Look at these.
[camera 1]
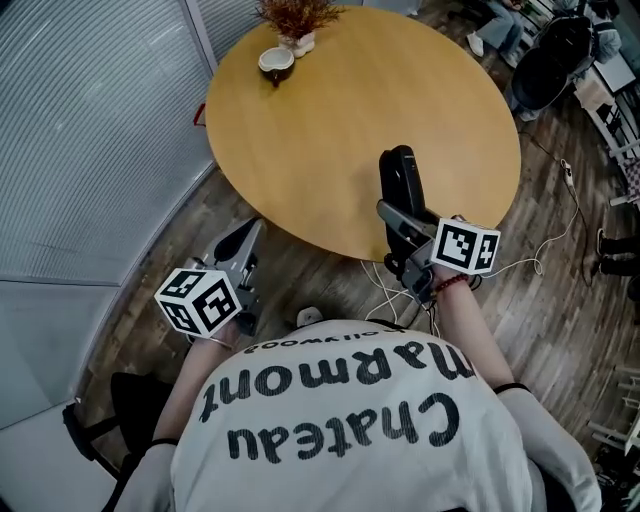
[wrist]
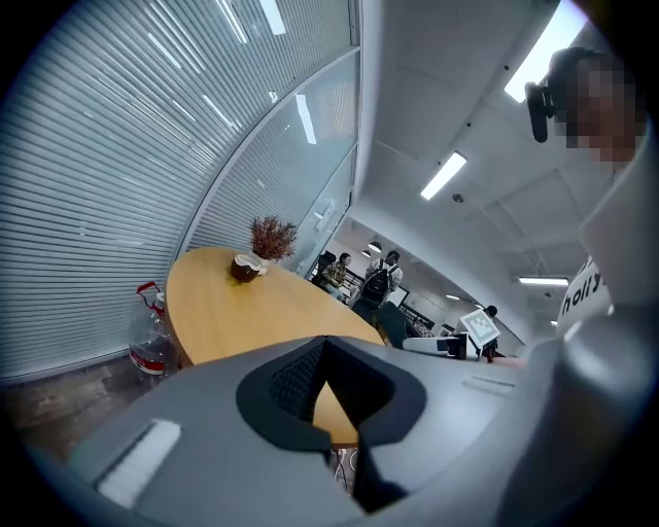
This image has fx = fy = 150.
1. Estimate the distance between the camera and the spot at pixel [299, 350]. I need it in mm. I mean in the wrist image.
about 84 mm
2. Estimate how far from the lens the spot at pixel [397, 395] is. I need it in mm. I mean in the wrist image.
about 45 mm
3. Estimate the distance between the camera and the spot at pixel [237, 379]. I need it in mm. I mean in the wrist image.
about 51 mm
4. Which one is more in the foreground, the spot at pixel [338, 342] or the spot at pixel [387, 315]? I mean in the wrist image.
the spot at pixel [338, 342]
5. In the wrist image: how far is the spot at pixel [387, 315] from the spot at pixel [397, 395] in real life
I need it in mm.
about 272 mm
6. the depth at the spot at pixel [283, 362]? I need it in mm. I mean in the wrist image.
about 69 mm
